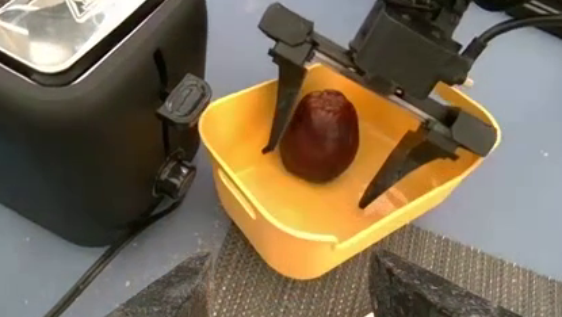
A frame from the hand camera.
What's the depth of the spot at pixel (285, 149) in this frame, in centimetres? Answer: 37.5 centimeters.
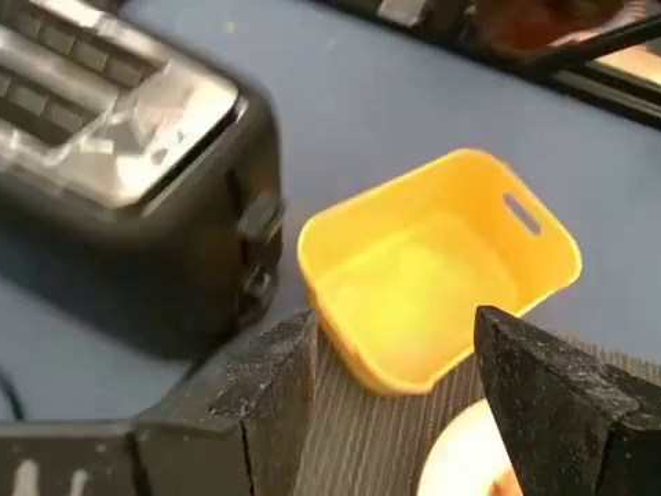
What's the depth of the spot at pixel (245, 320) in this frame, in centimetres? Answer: 34.4 centimeters.
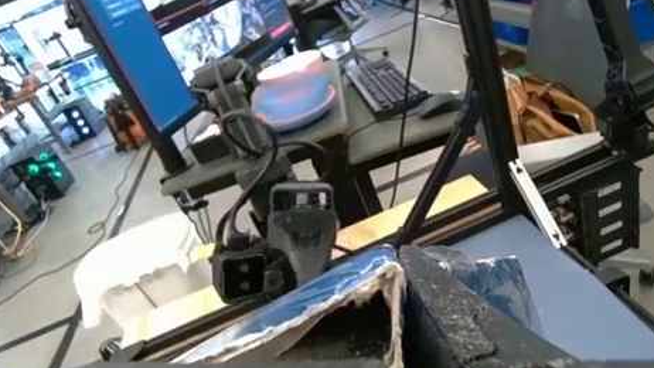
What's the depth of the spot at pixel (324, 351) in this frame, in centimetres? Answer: 6.1 centimeters.
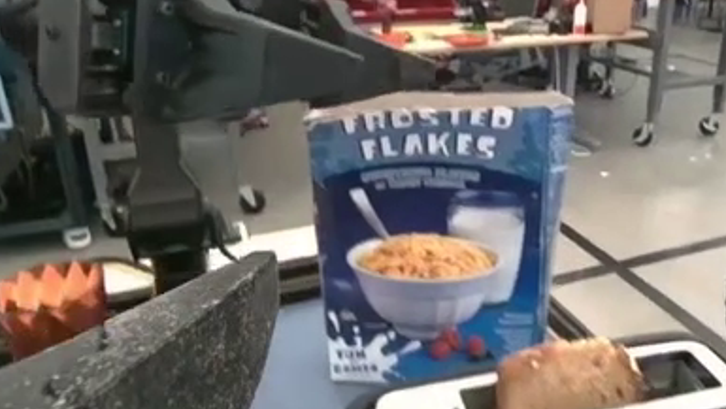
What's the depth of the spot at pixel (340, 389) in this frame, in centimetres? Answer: 58.3 centimeters.
